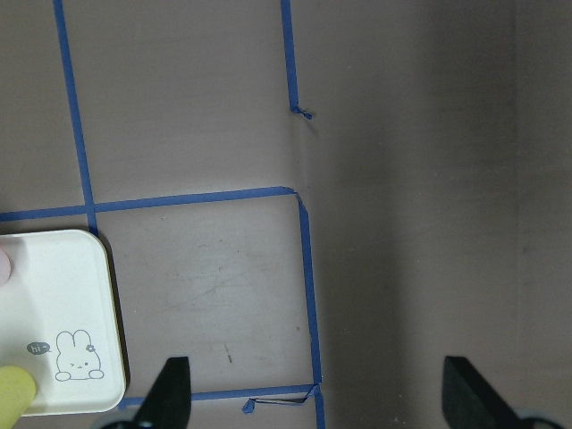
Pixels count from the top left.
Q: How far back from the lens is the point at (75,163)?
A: 462mm
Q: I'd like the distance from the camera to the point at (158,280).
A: 481mm
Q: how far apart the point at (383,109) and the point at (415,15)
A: 100mm
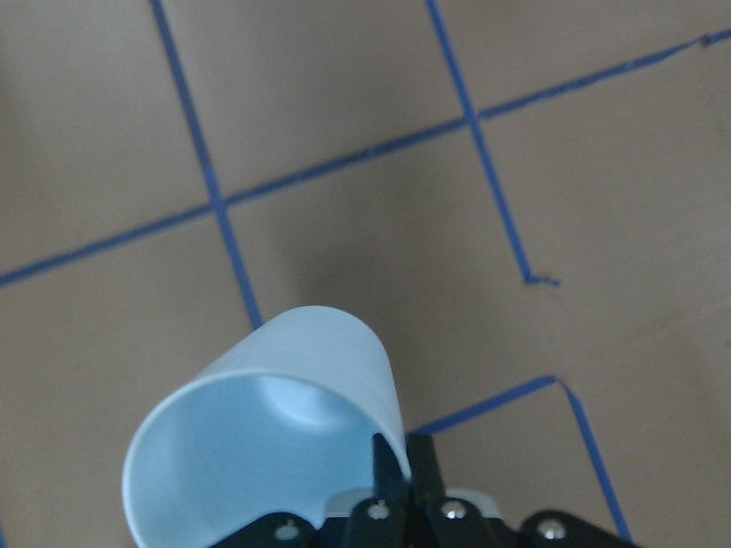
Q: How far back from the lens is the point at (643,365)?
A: 477mm
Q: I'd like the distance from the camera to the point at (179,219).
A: 442mm
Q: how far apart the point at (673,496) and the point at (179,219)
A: 490mm
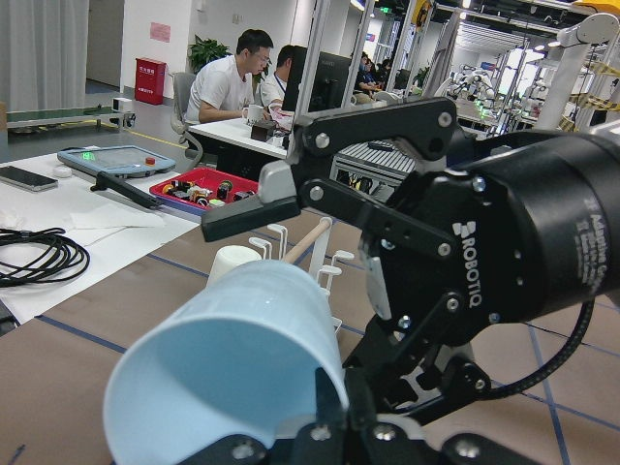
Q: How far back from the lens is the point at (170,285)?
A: 750mm
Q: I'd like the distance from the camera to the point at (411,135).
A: 167mm
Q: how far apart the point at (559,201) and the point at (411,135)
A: 62mm
